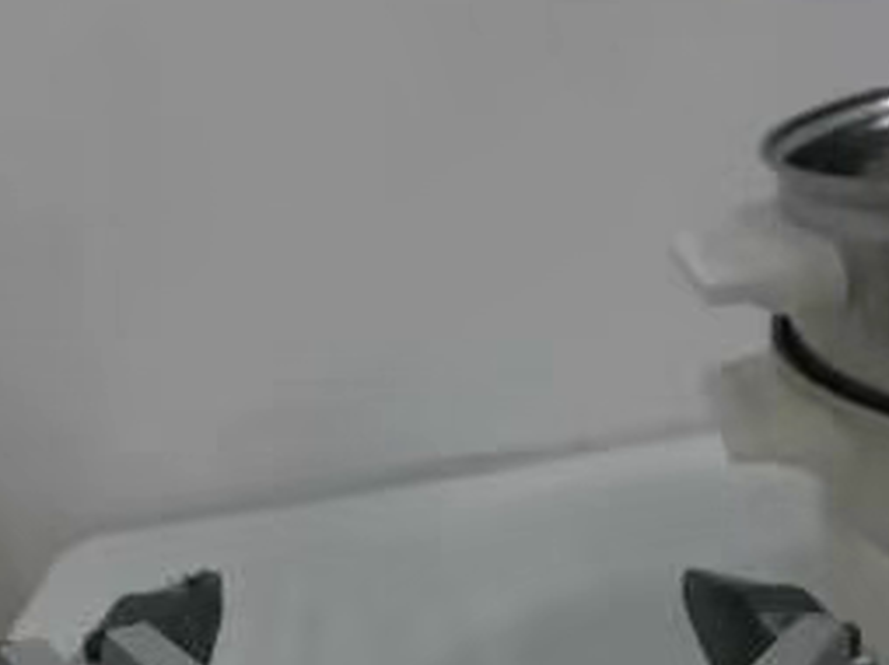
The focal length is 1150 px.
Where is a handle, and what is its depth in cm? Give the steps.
Location: (754, 260)
Edge pixels: (686, 277), (830, 248)
Span in the image = sqrt((830 - 686)^2 + (277 - 248)^2) = 147 px
Actual span ≈ 4.6 cm
Depth = focal length * actual span / span in the image = 1150 * 4.6 / 147 = 36.0 cm
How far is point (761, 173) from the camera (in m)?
0.685
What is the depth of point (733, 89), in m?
0.671
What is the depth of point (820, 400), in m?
0.376
